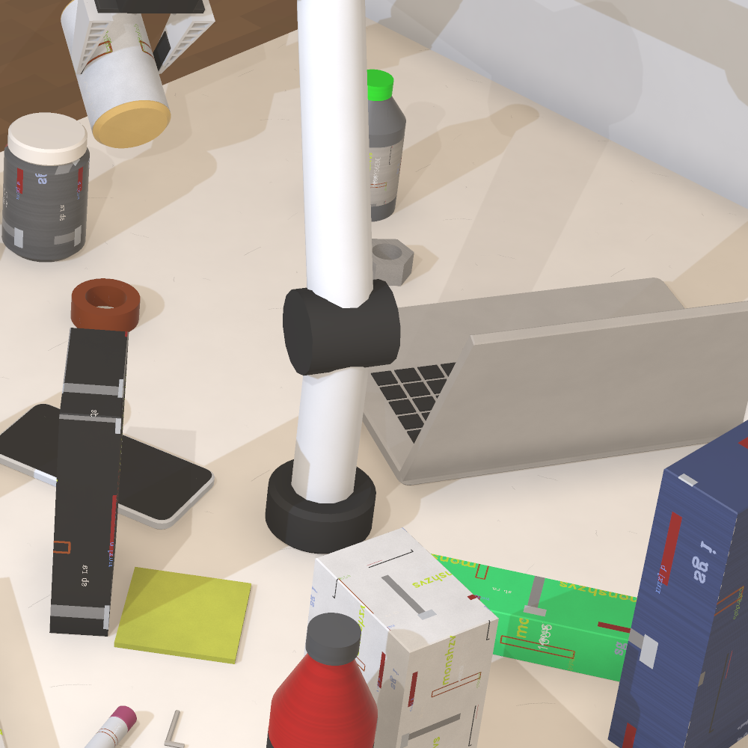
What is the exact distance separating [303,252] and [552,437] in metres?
0.342

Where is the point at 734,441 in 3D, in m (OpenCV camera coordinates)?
(0.220, 0.041, 1.602)

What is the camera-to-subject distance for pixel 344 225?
1716mm

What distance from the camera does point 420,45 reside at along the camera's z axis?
2.465m

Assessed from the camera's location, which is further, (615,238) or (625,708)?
(615,238)

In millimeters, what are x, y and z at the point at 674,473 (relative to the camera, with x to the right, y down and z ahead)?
(179, 59, 1568)

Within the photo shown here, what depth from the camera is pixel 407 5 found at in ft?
8.067

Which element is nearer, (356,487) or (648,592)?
(648,592)

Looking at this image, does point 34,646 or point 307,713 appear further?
point 34,646

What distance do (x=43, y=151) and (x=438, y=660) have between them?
26.59 inches

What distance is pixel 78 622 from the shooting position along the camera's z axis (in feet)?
5.642

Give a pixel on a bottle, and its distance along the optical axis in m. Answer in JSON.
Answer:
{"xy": [325, 693], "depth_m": 1.462}

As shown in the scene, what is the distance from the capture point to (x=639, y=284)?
2134mm

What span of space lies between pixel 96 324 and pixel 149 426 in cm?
12.3

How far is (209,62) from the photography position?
4.110 m

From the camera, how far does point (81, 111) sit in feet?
12.927

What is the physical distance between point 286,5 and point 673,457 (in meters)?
2.456

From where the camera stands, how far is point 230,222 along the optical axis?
7.118 ft
